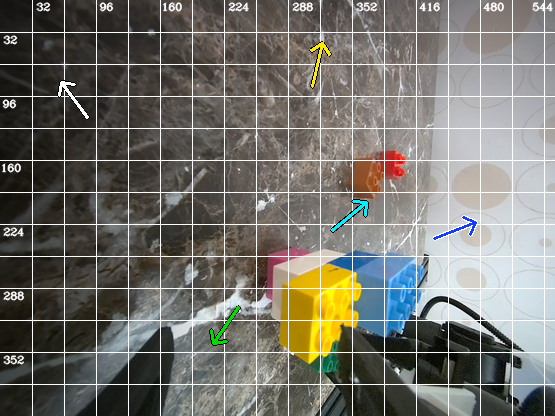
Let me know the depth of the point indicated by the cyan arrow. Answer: I'd say 31.0cm.
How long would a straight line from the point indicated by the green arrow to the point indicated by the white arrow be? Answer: Approximately 14.0cm.
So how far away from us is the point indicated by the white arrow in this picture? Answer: I'd estimate 7.6cm.
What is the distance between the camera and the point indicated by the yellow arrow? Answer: The camera is 20.6cm from the point indicated by the yellow arrow.
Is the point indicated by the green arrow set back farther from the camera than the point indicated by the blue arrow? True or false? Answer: false
